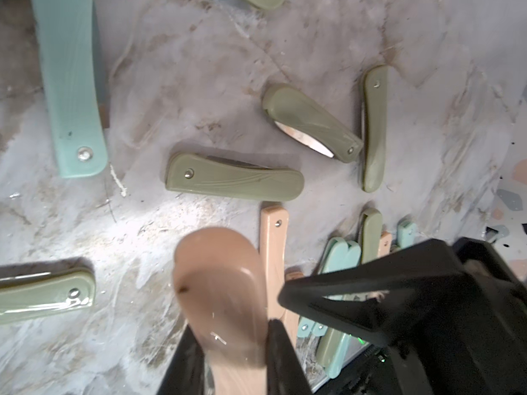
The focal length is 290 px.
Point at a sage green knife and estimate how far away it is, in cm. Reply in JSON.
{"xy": [196, 174], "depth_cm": 16.3}
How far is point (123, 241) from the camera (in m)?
0.164
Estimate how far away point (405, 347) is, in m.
0.149
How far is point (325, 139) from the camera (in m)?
0.205
